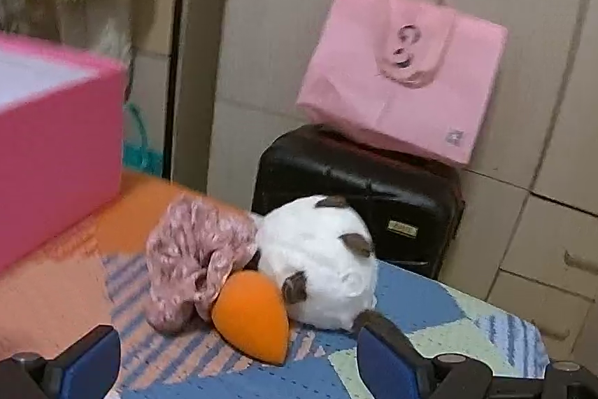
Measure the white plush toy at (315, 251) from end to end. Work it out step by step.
Real size ≈ 7.8 cm
Endpoints: (284, 206), (357, 313)
Size in the image = sqrt((357 - 284)^2 + (313 - 206)^2) = 130 px
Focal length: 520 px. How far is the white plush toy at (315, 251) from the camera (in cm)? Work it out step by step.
Depth = focal length * real size / size in the image = 520 * 7.8 / 130 = 31.2 cm
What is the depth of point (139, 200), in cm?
41.9
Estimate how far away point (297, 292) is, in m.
0.28
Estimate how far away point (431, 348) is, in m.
0.31
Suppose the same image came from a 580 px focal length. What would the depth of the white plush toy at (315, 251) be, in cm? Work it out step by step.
Depth = focal length * real size / size in the image = 580 * 7.8 / 130 = 34.8 cm
